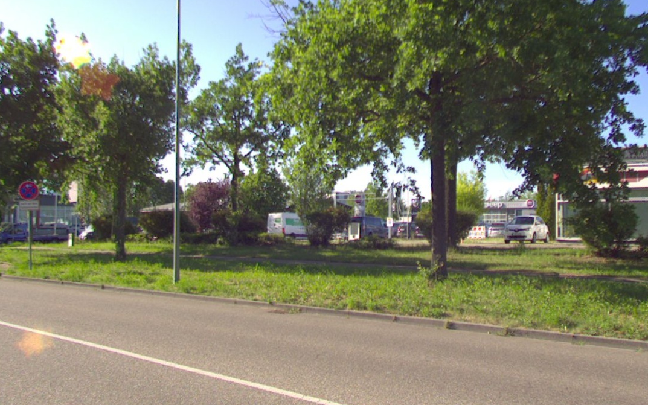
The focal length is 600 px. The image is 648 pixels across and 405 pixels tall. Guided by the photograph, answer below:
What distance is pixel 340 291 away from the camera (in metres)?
12.5

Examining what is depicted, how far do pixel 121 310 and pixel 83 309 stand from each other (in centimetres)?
77

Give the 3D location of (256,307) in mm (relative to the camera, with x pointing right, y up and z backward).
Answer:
(-1407, -2132, -12558)

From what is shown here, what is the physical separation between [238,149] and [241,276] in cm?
1408

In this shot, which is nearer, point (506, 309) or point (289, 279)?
point (506, 309)

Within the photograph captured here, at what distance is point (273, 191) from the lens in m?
58.1

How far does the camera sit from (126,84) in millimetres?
20046

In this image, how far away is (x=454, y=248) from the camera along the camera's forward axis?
22.5 m

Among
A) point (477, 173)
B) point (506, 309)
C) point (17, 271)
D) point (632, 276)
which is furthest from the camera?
point (17, 271)

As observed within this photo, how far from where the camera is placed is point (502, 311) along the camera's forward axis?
402 inches

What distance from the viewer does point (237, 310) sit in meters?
12.2

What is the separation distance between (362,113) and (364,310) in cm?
537

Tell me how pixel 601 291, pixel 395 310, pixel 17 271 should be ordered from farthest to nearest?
1. pixel 17 271
2. pixel 601 291
3. pixel 395 310

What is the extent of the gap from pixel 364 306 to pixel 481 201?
23.5 meters

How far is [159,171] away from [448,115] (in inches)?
1159

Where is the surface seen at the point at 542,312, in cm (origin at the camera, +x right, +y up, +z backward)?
(360, -177, -993)

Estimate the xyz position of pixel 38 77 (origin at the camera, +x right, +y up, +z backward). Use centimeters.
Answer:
(-1293, 551, -2744)

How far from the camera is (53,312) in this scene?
38.2 feet

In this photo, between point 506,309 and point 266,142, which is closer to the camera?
point 506,309

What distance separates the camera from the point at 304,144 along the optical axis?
50.2 ft

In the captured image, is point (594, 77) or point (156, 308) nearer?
point (594, 77)

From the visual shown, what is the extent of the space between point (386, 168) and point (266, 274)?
4.66 metres

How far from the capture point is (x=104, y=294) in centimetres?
1569
